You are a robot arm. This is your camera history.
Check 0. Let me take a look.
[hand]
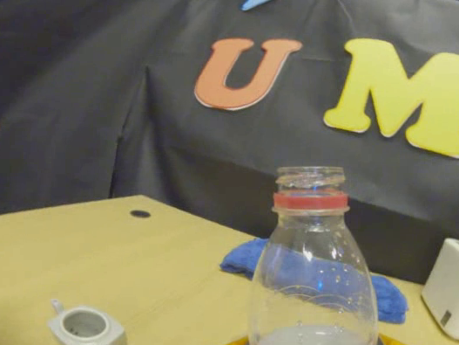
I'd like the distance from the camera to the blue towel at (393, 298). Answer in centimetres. About 38.1 cm.
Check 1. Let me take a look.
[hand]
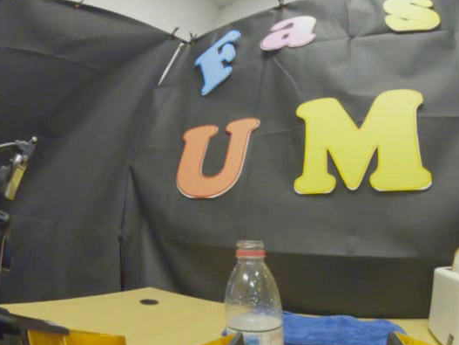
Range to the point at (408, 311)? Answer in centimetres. About 48.7 cm.
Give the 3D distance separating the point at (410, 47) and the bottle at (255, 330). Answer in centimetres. About 95.0 cm.
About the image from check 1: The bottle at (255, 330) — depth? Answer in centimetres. About 23.5 cm.
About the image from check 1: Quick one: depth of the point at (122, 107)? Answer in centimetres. About 141.7 cm.
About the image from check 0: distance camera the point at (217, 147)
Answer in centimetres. About 87.7 cm.
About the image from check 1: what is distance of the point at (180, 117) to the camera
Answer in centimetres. About 132.3 cm.
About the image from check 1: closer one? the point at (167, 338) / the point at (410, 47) The point at (167, 338).
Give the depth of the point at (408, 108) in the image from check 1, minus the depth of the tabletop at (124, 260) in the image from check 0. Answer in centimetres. 13.2 cm.
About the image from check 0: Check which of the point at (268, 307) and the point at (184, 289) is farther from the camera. The point at (184, 289).
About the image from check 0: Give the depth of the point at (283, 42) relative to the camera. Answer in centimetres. About 84.8 cm.
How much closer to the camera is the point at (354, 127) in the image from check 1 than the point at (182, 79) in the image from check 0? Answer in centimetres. 36.1 cm.
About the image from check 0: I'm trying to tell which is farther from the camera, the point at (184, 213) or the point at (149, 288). The point at (184, 213).
